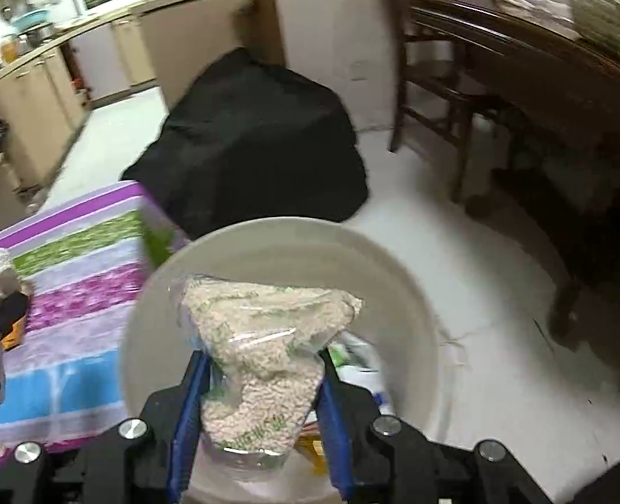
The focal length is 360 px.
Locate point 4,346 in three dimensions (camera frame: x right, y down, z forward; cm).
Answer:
(-36.9, 11.2, 30.3)

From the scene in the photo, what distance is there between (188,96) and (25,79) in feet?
3.973

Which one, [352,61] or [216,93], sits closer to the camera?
[216,93]

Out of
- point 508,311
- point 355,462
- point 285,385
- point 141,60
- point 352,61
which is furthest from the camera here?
point 141,60

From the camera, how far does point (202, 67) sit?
1.483m

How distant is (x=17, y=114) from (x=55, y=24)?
169.7cm

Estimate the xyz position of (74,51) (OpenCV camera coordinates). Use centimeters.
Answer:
(-194.9, -181.0, 222.3)

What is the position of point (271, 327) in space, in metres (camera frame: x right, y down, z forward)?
(-0.012, 0.024, 0.112)

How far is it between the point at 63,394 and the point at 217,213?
2.846 ft

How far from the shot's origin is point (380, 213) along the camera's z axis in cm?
123.4

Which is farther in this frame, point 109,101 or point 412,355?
point 109,101

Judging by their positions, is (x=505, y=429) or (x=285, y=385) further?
(x=505, y=429)

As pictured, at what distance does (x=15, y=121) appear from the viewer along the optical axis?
1.311 metres

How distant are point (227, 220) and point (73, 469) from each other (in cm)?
108.7

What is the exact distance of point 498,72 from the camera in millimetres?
645

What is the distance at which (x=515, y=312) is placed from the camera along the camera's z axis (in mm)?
897

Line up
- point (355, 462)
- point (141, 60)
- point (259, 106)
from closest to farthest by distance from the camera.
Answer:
point (355, 462)
point (259, 106)
point (141, 60)

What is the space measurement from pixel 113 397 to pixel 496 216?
1290mm

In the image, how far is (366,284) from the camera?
1.057ft

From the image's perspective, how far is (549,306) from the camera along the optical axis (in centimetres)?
89.5

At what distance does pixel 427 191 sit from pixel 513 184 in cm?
36.6

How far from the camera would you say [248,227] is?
0.329 m

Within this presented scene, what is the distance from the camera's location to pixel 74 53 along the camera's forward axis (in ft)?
7.328
